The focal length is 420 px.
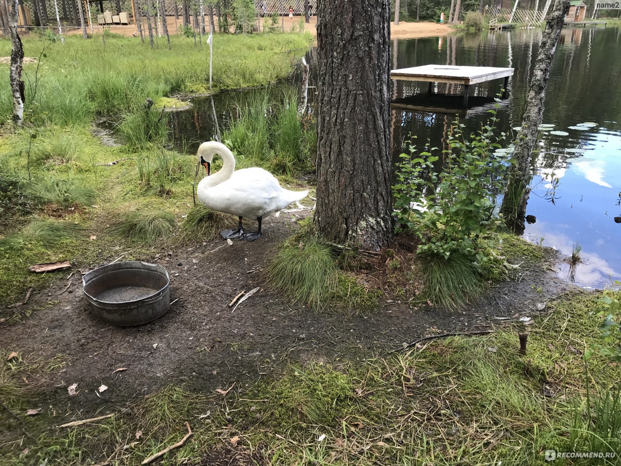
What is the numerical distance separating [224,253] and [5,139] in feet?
17.0

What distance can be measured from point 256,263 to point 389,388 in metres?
1.79

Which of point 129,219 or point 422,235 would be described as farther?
point 129,219

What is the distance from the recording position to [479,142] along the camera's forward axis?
3490 millimetres

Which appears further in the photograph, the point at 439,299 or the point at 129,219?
the point at 129,219

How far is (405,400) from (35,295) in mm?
2898

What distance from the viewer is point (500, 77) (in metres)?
13.3

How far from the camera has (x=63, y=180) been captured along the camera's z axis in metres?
5.36

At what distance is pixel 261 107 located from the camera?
24.0 feet

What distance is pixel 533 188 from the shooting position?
6.82 meters

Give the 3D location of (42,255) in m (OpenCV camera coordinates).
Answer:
(-2.45, 0.21, 3.88)

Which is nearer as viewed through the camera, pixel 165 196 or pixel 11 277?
pixel 11 277

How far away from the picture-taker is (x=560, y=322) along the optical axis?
3.04 m

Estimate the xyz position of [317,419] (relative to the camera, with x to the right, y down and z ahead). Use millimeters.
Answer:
(38, 986, 2242)

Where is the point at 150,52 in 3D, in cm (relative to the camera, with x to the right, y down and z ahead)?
(-650, -736, 1723)

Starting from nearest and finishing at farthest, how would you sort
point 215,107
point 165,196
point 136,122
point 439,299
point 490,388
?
point 490,388 → point 439,299 → point 165,196 → point 136,122 → point 215,107

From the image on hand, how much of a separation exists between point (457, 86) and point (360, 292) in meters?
14.1

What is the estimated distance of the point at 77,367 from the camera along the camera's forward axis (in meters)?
2.60

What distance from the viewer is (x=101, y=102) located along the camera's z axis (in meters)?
9.82

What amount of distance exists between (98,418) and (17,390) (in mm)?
568

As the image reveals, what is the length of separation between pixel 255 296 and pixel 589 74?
677 inches

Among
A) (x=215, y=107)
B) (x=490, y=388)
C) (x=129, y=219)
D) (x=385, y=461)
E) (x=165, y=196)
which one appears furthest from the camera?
(x=215, y=107)

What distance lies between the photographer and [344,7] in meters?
2.97
